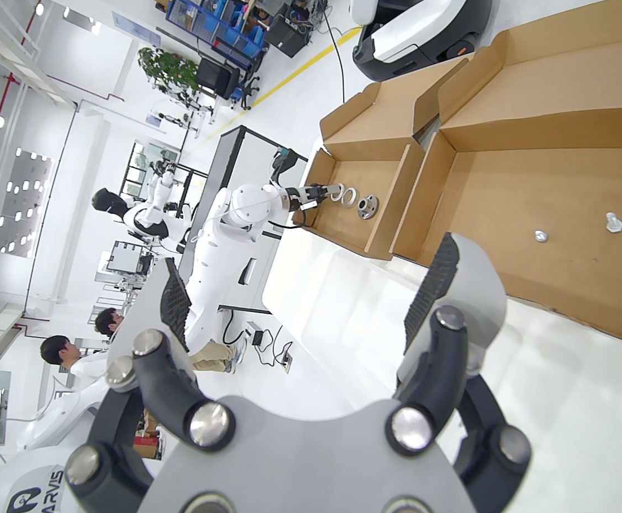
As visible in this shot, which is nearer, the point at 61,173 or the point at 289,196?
the point at 289,196

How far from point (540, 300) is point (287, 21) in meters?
3.794

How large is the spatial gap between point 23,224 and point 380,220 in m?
6.864

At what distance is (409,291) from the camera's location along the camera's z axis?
46.2 cm

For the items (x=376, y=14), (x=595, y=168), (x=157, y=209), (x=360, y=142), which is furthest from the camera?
(x=157, y=209)

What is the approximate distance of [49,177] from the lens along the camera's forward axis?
4718 mm

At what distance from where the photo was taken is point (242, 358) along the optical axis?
8.836ft

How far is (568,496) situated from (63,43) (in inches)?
286.57

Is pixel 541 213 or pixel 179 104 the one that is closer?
pixel 541 213

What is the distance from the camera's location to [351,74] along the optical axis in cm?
212.4

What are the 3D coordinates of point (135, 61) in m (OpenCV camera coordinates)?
(-3.424, -3.749, 4.823)

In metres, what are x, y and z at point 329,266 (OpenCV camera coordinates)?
(0.038, 0.027, 0.657)

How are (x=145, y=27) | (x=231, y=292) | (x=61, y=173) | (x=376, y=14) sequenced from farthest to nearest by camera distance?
(x=61, y=173) > (x=145, y=27) > (x=376, y=14) > (x=231, y=292)

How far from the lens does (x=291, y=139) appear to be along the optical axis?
271.8 centimetres

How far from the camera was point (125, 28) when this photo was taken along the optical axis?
3845 millimetres

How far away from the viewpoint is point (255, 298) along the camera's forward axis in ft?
4.015

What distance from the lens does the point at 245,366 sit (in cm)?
261.9

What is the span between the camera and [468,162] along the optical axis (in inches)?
16.54

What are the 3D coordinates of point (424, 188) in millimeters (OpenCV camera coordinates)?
(182, -110, 426)

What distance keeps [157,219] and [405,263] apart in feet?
6.168

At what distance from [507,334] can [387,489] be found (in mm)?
375

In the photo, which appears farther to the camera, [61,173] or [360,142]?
[61,173]

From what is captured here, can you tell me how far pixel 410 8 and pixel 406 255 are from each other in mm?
1483
